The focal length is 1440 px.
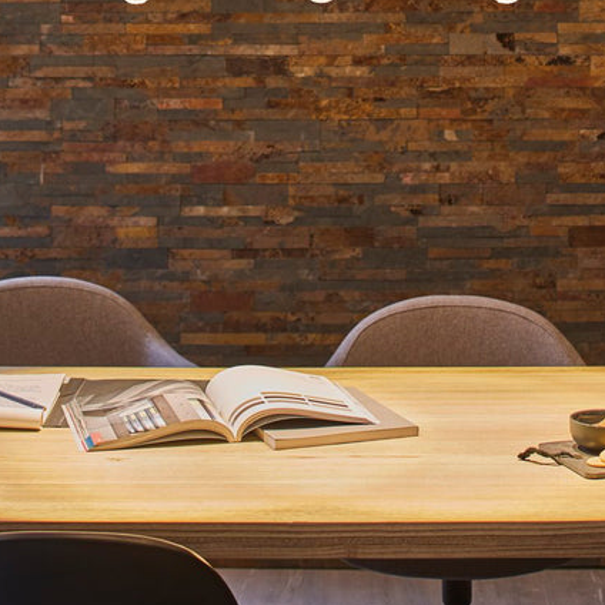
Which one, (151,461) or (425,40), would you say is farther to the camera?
(425,40)

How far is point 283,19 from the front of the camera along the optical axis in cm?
386

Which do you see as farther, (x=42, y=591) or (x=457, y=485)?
(x=457, y=485)

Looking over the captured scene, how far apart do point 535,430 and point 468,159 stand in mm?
1667

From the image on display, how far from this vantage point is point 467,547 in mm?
1925

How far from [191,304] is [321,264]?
38 centimetres

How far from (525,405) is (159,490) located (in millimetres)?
753

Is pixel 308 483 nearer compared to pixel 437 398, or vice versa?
pixel 308 483

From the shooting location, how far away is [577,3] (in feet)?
12.6

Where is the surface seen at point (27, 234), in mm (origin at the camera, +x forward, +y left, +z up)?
(3972, 755, 186)

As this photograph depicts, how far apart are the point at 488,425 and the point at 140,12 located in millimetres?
1930

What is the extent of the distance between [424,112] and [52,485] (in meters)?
2.10

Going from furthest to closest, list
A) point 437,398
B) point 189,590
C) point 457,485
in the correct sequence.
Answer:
point 437,398
point 457,485
point 189,590

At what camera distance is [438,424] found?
2.40 metres

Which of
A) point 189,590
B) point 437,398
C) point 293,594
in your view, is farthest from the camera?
point 293,594

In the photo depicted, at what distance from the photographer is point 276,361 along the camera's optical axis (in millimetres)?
4004

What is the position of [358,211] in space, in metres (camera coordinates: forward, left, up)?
(3.94, -0.15, 0.25)

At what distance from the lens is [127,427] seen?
2.32 metres

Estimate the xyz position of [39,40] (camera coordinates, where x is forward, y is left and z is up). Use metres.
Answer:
(3.89, 0.71, 0.71)

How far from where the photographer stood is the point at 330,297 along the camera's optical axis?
3.98m

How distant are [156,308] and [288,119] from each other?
25.2 inches

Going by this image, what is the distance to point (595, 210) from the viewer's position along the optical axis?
155 inches

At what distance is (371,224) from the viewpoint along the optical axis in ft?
12.9
